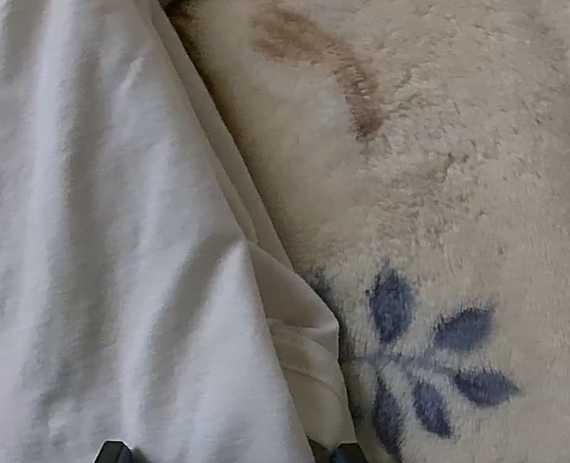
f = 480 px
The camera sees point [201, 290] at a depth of 102 millimetres.
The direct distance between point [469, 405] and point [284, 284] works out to 55 millimetres.
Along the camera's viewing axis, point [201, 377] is 102 millimetres out.
